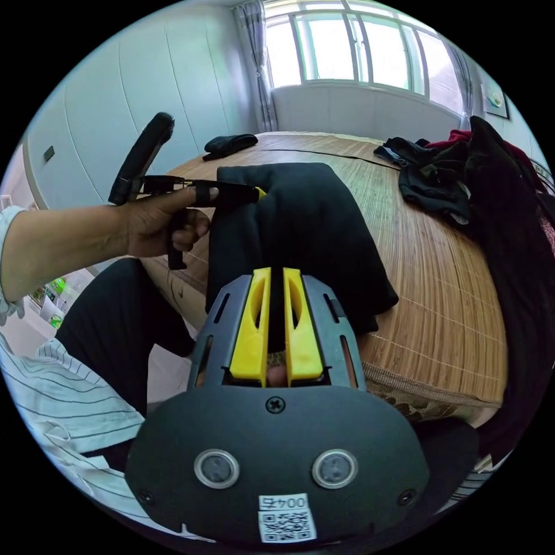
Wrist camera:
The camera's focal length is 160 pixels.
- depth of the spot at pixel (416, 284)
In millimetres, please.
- 205 millimetres
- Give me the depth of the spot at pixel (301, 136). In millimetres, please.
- 1073 millimetres
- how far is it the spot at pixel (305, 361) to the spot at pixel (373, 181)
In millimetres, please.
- 605 millimetres
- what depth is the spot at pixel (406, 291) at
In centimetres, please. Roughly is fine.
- 20 centimetres
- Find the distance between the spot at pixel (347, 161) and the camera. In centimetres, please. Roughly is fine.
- 57 centimetres
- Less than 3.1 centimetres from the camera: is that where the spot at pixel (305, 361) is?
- No
